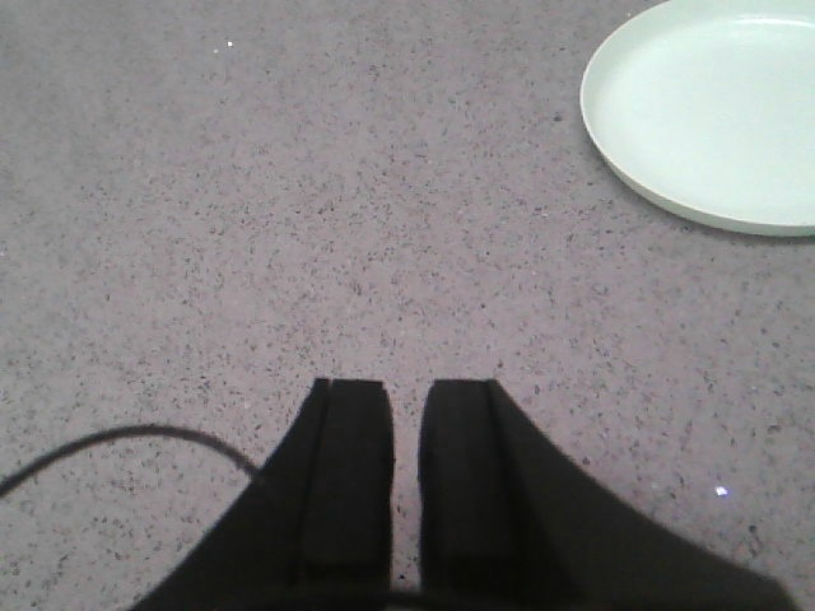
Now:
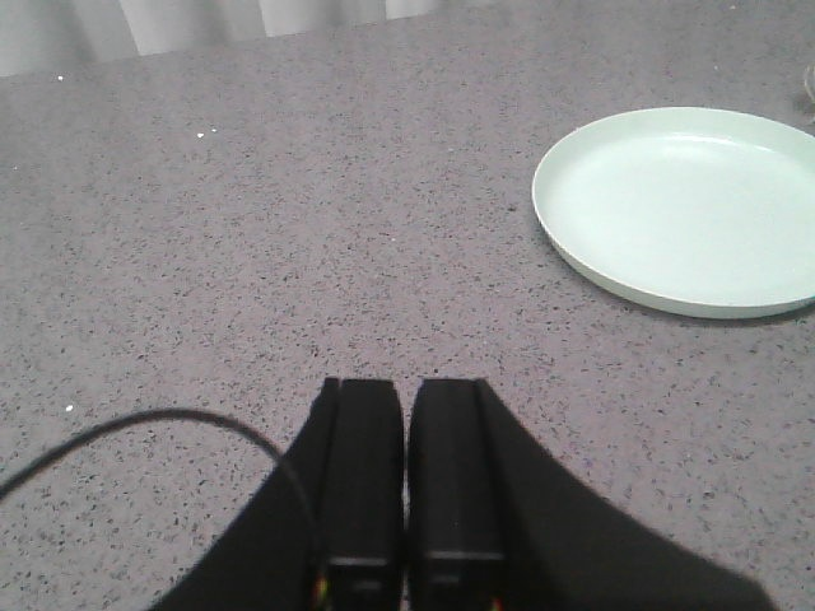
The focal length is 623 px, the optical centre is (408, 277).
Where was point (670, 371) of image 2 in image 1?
[734, 296]
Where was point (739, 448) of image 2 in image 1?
[808, 378]
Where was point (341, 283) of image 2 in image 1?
[378, 214]
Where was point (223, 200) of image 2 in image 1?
[248, 125]
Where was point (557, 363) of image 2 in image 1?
[611, 292]
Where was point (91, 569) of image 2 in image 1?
[164, 516]
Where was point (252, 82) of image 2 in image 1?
out of view
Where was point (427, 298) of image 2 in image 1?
[469, 226]
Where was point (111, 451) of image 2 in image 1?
[169, 399]
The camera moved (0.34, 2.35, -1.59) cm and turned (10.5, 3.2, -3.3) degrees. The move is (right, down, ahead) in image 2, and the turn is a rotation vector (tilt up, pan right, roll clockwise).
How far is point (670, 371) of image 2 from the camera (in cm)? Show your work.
Match in image 1: (734, 296)
Lens distortion: small
Without the rotation = (734, 296) rotated by (-10.5, -3.2, 3.3) degrees = (693, 428)
Parallax in y = 428 − 371 = 57 px
Pixels from centre = 428 − 277 = 151 px
Depth = (focal length × move down − pixels from centre × move ahead) / parallax = (623 × 2.35 − 151 × (-1.59)) / 57 = (1464.05 − (-240.09)) / 57 = 1704.14 / 57 = 29.9 cm
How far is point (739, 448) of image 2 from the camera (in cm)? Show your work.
Match in image 1: (808, 378)
Lens distortion: small
Without the rotation = (808, 378) rotated by (-10.5, -3.2, 3.3) degrees = (769, 517)
Parallax in y = 517 − 448 = 69 px
Pixels from centre = 517 − 277 = 240 px
Depth = (focal length × move down − pixels from centre × move ahead) / parallax = (623 × 2.35 − 240 × (-1.59)) / 69 = (1464.05 − (-381.6)) / 69 = 1845.65 / 69 = 26.7 cm
